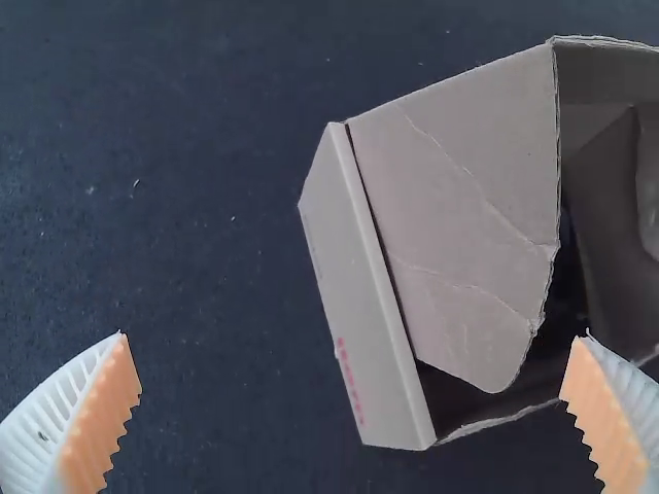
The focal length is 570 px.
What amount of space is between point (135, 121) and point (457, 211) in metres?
0.21

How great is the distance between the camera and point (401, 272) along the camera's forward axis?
19.4 cm

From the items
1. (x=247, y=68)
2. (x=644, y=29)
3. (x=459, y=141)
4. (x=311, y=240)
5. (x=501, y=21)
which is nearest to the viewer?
(x=459, y=141)

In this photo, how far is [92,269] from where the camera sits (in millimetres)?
258

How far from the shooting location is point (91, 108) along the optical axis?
28.1 centimetres

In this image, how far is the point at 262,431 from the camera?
256mm

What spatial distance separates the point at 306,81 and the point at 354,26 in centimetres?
5.8

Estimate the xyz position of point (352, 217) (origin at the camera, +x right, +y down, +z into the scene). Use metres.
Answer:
(-0.001, -0.014, 0.208)

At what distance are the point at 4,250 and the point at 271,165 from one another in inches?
6.19

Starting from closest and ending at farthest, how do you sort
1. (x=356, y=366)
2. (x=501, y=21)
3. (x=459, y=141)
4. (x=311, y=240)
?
(x=459, y=141)
(x=356, y=366)
(x=311, y=240)
(x=501, y=21)

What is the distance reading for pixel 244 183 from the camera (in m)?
0.29

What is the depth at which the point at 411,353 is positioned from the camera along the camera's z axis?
0.20 meters

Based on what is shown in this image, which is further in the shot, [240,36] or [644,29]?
[644,29]

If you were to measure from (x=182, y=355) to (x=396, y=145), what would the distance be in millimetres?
148

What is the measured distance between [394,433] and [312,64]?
21.8 cm

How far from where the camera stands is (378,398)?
8.92 inches

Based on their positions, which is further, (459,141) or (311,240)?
(311,240)

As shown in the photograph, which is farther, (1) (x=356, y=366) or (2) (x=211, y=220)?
(2) (x=211, y=220)

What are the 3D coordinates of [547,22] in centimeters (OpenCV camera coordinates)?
(15.2, -18.6, 38.9)

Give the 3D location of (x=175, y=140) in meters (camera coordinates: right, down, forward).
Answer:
(-0.097, -0.063, 0.288)

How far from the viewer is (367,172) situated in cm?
20.3

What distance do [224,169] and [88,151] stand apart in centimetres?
8.0

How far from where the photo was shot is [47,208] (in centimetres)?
26.0
